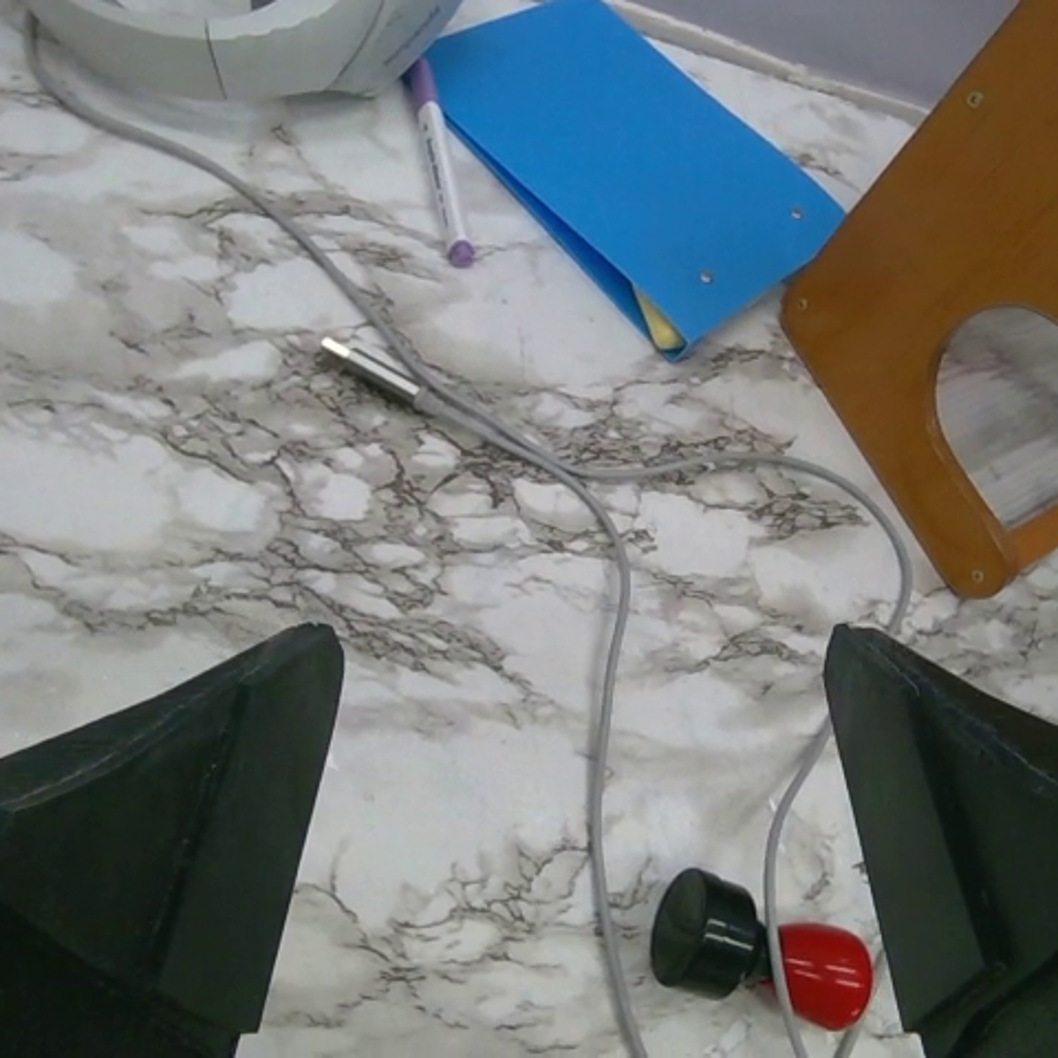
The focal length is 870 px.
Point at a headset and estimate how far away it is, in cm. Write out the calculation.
Pixel: (294, 45)
Opposite edges: (69, 50), (424, 50)
Size in the image = 424 - 69 = 355 px
Physical size ≈ 15.3 cm
Depth = focal length × physical size / size in the image = 870 × 15.3 / 355 = 37.5 cm
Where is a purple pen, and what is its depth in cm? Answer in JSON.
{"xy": [422, 76], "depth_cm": 44.2}
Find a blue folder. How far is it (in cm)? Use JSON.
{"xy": [675, 208], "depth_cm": 46.4}
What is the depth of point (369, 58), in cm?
39.7
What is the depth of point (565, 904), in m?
0.32
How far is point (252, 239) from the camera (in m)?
0.38
